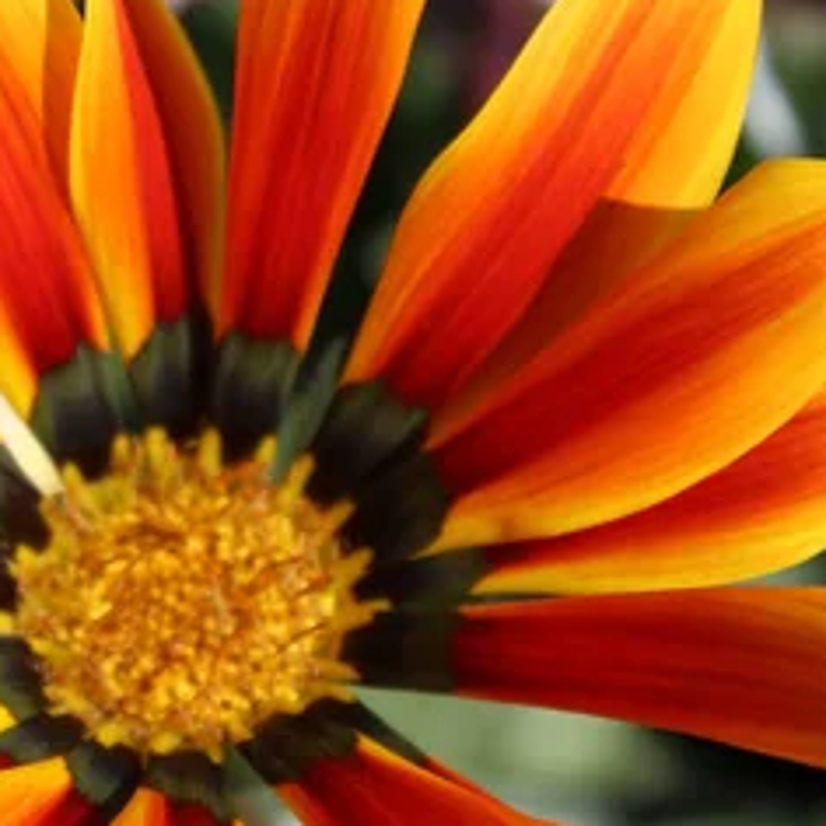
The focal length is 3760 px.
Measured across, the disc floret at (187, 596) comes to 19 mm.
